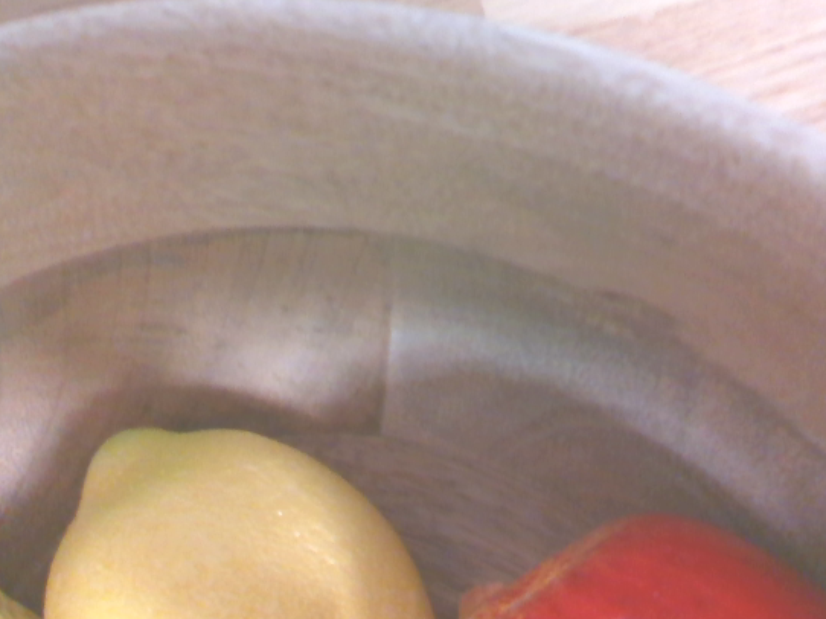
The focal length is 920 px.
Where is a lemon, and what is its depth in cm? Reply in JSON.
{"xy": [230, 537], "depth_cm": 16.4}
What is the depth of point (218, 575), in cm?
16.0
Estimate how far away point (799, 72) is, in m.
0.224
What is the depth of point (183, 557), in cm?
16.2
